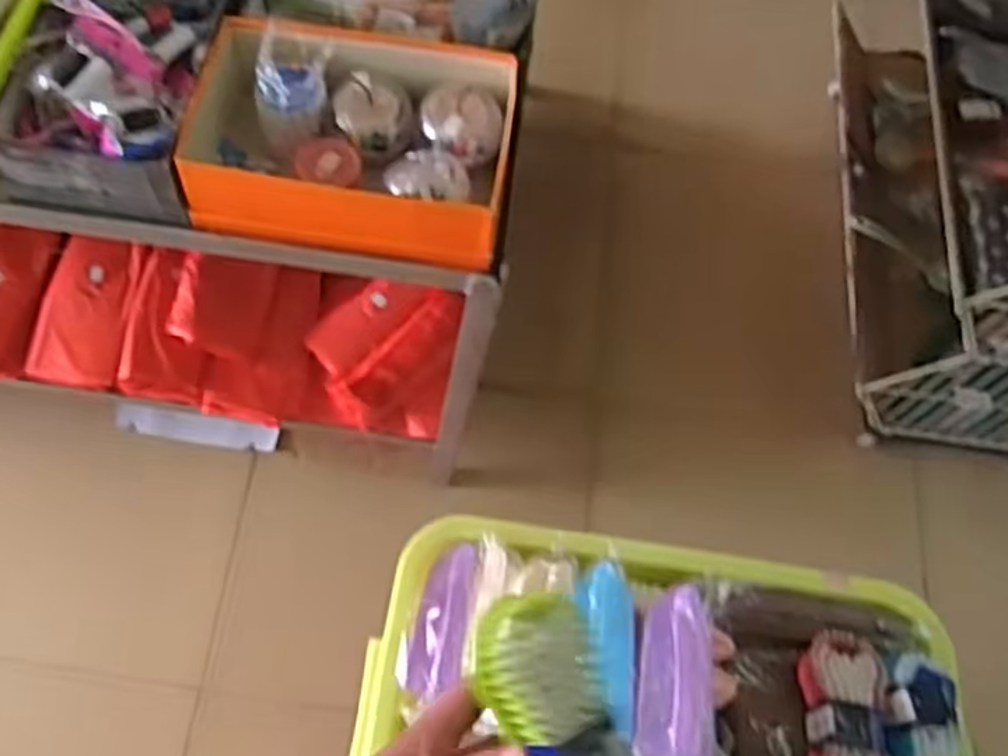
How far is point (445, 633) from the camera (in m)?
0.778
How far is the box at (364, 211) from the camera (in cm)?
96.6
